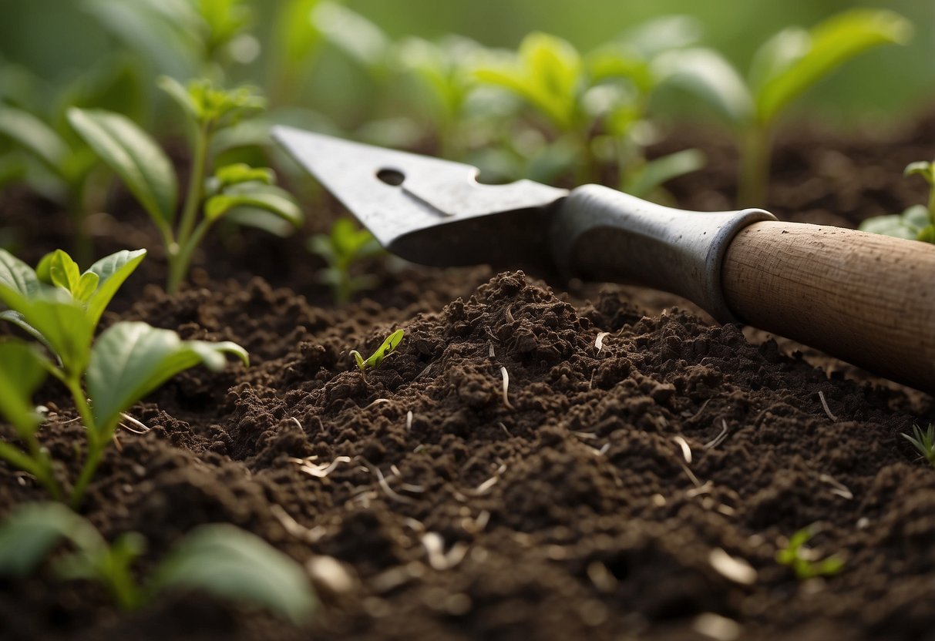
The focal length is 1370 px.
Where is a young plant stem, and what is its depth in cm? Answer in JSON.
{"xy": [188, 211], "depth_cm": 51.1}
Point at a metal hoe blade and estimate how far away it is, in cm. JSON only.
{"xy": [421, 199], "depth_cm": 47.3}
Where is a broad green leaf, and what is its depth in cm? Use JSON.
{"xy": [237, 570], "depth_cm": 31.9}
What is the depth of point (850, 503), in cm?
37.4
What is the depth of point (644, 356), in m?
0.414
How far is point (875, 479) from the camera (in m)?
0.376
